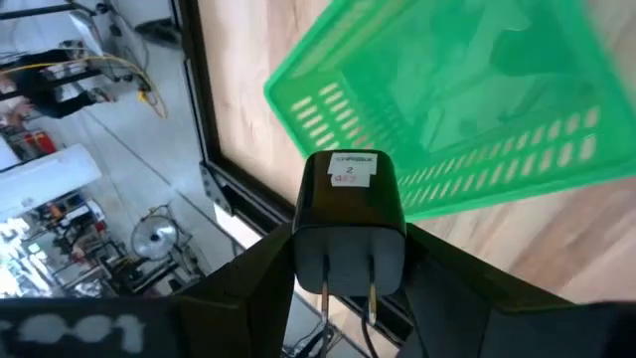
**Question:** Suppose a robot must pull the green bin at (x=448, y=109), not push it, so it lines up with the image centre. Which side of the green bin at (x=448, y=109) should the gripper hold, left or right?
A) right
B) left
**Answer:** B)

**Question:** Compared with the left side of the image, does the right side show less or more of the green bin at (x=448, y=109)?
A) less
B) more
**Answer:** B)

